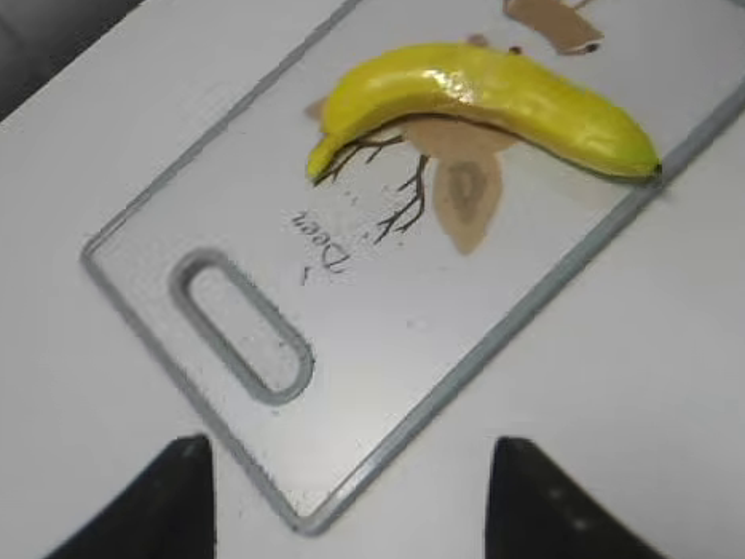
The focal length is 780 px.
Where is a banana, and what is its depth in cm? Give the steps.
Pixel: (474, 83)
Opposite edges: (322, 113), (620, 110)
Size in the image = sqrt((620 - 322)**2 + (113 - 110)**2) = 298 px
True size ~ 16.0 cm
Distance from the camera = focal length * true size / size in the image = 780 * 16.0 / 298 = 41.9 cm
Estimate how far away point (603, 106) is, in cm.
39.6
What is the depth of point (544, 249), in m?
0.410
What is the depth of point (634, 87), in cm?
42.9
